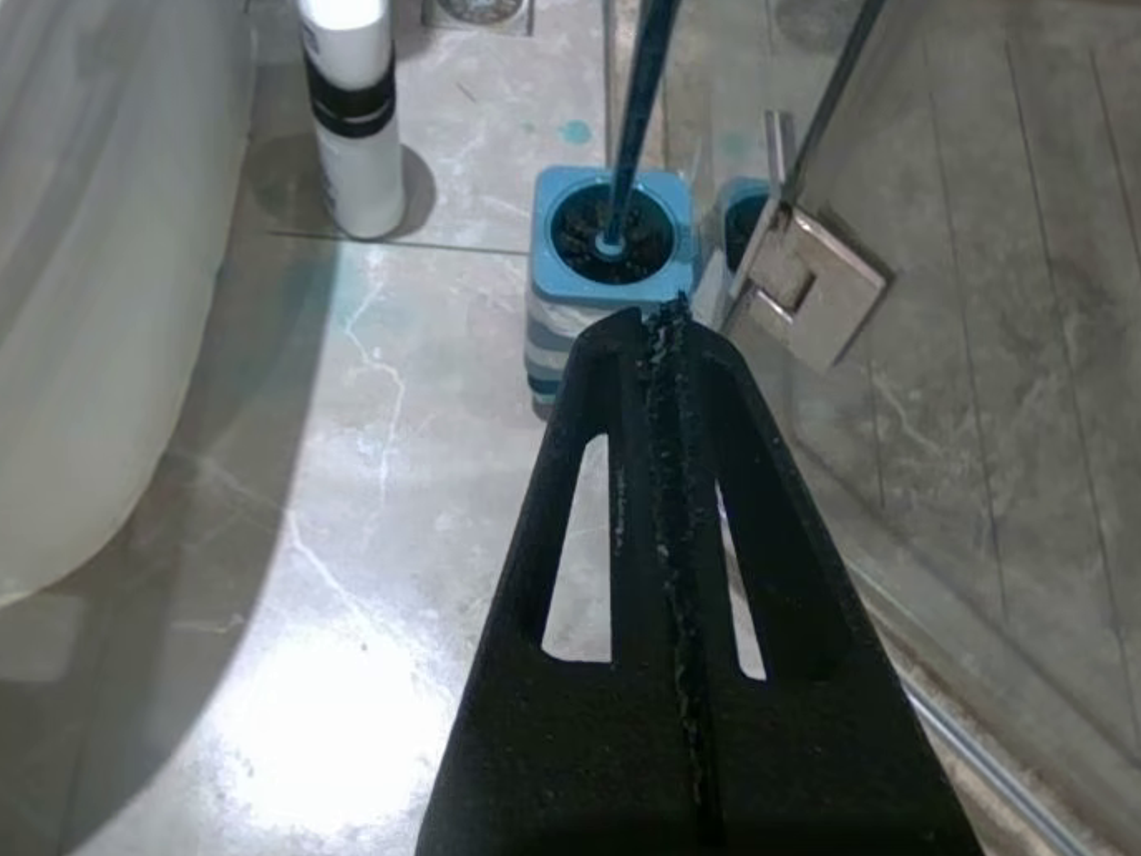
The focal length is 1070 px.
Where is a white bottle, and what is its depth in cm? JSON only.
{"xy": [347, 30], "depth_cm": 61.5}
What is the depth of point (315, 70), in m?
0.642
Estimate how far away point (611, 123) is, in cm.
82.1
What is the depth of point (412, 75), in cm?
84.2
